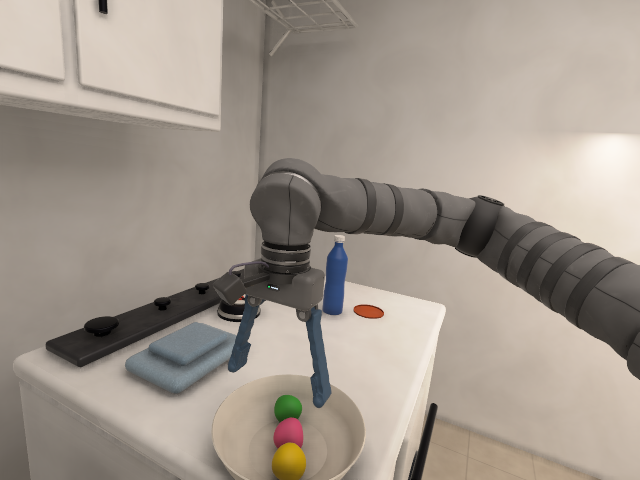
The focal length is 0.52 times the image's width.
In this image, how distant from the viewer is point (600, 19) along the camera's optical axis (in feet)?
4.585

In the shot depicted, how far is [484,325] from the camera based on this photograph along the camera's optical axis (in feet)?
5.848

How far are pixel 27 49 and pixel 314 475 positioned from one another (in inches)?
37.61

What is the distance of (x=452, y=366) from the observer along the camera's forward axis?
189.0 centimetres

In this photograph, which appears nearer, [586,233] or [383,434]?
[383,434]

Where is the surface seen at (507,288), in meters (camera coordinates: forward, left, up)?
(1.707, -0.932, -0.241)

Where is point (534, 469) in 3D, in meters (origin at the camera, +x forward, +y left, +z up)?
(1.685, -1.052, -1.126)

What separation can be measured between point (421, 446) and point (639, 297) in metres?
0.659

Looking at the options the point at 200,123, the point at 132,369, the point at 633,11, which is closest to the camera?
the point at 132,369

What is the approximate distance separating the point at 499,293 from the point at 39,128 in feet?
6.649

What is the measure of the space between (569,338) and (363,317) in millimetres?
1195

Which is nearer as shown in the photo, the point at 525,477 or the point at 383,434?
the point at 383,434

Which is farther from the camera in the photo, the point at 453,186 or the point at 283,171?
the point at 453,186

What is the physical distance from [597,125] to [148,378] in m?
1.864

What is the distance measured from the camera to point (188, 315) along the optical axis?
97.2cm

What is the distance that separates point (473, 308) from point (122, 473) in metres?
1.649

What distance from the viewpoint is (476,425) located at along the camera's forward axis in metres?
1.884

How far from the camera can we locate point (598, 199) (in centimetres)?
149.3

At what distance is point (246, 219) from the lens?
221.7cm

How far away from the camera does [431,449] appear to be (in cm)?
175.2

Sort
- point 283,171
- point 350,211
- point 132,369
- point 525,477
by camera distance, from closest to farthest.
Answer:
point 283,171 < point 350,211 < point 132,369 < point 525,477

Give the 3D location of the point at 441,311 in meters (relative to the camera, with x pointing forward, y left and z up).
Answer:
(1.190, -0.421, -0.248)

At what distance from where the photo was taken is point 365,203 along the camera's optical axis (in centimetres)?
44.0
